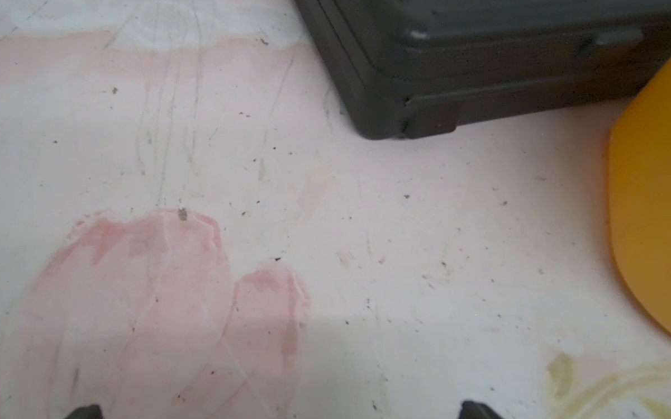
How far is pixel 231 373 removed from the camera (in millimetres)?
132

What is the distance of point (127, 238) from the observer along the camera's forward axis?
5.88 inches

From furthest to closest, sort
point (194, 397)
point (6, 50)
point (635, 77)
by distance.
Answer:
point (635, 77) > point (6, 50) > point (194, 397)

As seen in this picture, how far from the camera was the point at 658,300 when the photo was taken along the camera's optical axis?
173mm

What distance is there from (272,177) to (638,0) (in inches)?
7.34

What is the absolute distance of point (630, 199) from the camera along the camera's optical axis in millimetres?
188

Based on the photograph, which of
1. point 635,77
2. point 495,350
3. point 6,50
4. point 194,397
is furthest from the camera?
point 635,77

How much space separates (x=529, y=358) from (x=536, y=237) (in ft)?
0.185

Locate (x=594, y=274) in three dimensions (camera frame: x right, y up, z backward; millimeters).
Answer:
(115, -28, -190)

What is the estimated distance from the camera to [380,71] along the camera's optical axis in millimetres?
172

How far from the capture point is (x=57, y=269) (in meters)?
0.136

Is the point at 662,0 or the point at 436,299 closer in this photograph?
the point at 436,299

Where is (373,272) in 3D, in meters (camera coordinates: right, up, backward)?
(0.015, -0.025, -0.167)

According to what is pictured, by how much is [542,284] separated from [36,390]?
205mm

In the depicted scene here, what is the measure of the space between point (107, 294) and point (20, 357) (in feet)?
0.111

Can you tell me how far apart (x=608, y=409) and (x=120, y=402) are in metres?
0.179

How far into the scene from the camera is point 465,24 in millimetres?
165

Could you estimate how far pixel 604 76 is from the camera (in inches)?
8.67

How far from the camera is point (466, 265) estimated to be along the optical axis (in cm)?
17.8

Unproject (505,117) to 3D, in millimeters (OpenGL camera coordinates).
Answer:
(93, 49, -229)

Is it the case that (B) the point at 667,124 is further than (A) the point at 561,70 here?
No

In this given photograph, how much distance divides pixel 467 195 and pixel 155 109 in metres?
0.166

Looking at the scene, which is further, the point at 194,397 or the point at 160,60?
the point at 160,60
